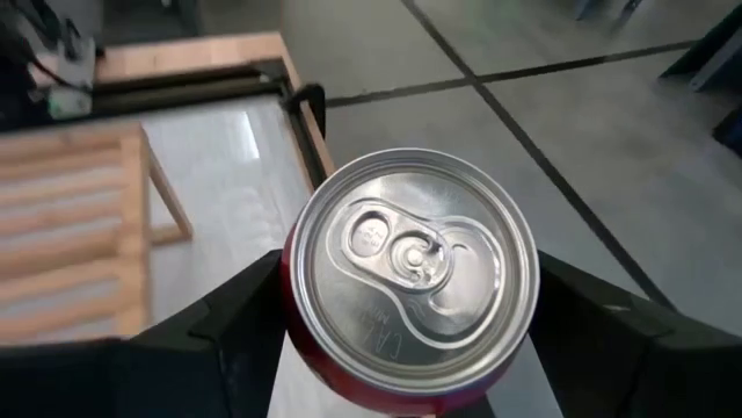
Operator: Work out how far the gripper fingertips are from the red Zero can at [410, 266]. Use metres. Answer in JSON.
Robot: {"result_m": 0.024}
